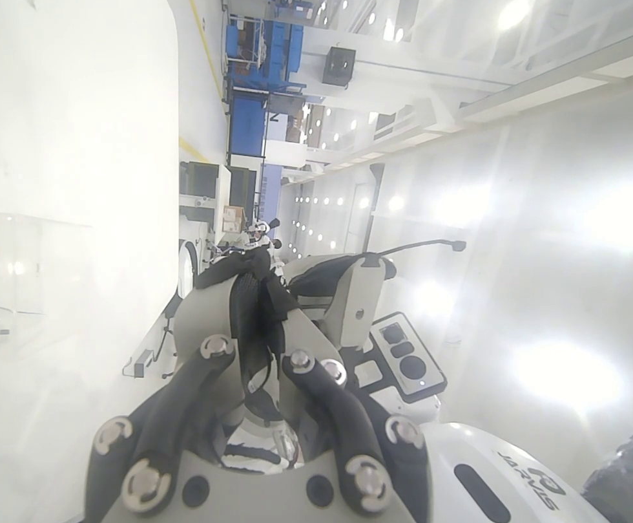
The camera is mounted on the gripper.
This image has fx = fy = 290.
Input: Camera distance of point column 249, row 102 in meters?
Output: 5.51 m
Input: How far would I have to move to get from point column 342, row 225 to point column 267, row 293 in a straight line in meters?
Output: 7.26 m
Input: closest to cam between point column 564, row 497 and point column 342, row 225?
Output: point column 564, row 497
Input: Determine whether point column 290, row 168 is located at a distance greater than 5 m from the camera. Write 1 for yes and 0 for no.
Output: 1
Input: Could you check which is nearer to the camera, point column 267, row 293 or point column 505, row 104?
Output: point column 267, row 293
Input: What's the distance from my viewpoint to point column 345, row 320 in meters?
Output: 0.14 m
